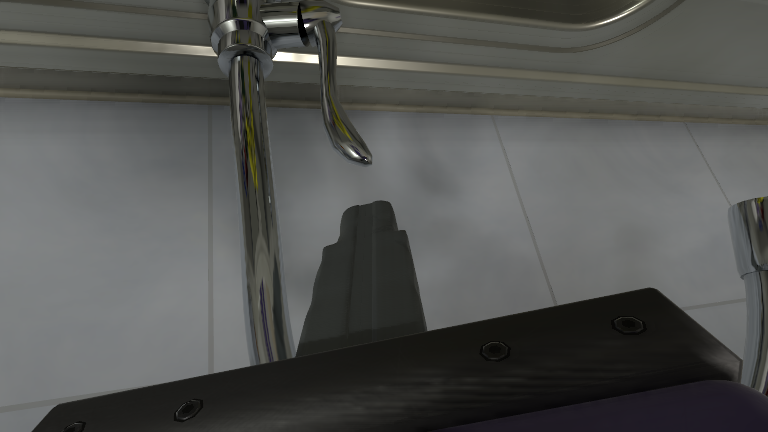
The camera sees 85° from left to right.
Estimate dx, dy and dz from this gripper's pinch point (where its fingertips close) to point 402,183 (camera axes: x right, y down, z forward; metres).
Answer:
(0.020, -0.031, 0.148)

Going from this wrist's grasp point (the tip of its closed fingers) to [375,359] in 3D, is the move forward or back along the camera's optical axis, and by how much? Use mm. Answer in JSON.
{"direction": "back", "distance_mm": 115}

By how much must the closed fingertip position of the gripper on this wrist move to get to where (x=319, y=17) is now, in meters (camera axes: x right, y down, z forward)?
(-0.029, -0.109, 0.035)

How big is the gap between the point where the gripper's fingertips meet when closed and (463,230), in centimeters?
15.8

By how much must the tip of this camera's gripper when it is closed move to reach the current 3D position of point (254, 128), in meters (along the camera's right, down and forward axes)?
(-0.056, -0.047, 0.014)

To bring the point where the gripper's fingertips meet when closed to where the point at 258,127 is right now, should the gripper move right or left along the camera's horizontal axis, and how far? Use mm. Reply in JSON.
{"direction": "left", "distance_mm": 54}

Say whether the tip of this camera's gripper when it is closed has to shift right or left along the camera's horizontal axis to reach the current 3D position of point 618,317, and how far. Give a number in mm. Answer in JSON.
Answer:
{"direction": "right", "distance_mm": 42}

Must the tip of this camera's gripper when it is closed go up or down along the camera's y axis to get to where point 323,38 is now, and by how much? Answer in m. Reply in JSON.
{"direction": "up", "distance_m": 0.097}

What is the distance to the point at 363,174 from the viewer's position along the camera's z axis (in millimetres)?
327

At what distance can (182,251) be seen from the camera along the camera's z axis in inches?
10.50

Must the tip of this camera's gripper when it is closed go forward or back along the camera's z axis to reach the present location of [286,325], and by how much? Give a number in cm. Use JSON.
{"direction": "back", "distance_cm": 2.1}

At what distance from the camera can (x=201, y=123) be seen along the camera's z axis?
31.0 cm

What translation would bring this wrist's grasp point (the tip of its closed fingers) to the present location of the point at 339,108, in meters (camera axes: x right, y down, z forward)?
(-0.016, -0.056, 0.015)

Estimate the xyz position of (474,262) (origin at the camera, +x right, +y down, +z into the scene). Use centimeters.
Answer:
(6.8, 3.5, 31.9)

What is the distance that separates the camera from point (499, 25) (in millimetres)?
309

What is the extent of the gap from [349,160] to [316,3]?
0.306 feet

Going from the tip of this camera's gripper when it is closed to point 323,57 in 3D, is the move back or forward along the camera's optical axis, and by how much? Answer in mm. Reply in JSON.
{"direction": "forward", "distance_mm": 28}

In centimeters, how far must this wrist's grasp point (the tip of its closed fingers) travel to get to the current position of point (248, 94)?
9.2
